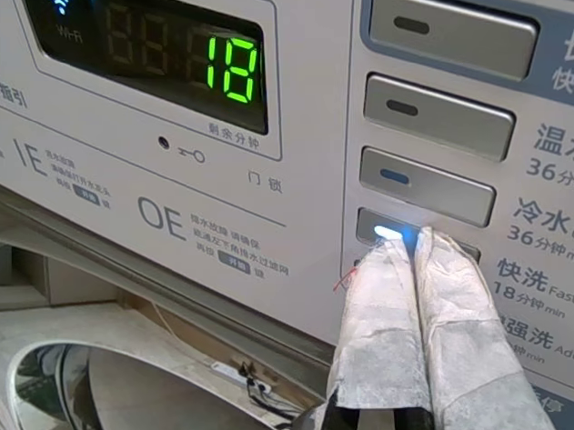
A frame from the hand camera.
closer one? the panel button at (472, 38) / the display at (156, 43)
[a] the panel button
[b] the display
a
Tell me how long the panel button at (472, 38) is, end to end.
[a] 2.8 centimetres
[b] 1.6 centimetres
a
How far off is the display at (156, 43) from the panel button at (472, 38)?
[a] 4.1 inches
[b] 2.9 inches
b
